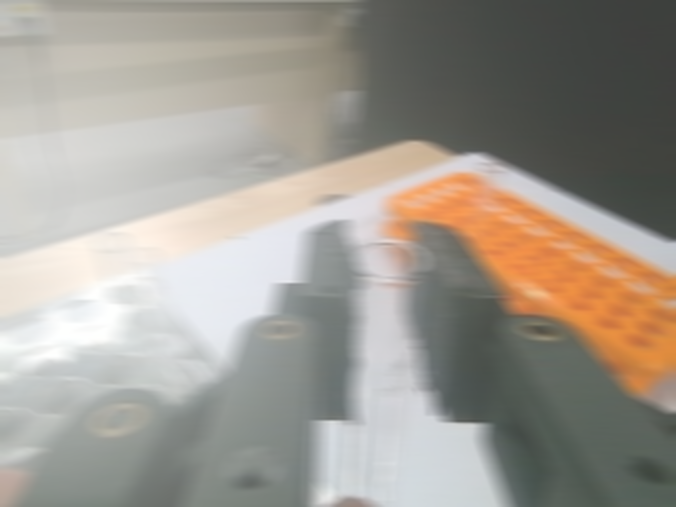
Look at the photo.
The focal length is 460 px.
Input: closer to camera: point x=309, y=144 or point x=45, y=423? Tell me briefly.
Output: In the comparison between point x=309, y=144 and point x=45, y=423, the closer to the camera is point x=45, y=423.
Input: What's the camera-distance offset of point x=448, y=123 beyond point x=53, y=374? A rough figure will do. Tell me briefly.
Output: Measured from the camera, point x=448, y=123 sits behind point x=53, y=374 by 1.2 metres.
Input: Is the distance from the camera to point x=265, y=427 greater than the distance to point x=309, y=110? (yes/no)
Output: No.
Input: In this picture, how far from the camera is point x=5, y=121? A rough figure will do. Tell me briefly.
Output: The estimated depth of point x=5, y=121 from the camera is 1.2 metres.
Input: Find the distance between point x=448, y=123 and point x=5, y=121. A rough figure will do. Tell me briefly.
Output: The Euclidean distance from point x=448, y=123 to point x=5, y=121 measures 1.3 metres.
